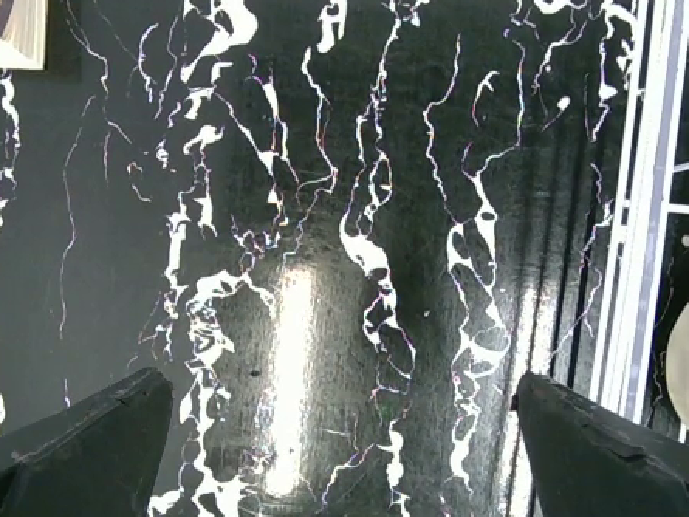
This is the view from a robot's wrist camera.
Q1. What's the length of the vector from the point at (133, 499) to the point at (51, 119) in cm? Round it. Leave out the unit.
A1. 27

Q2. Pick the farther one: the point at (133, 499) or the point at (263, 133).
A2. point at (263, 133)

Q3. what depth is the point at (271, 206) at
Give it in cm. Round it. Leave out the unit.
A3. 32

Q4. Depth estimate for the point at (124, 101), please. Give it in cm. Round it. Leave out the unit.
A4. 33

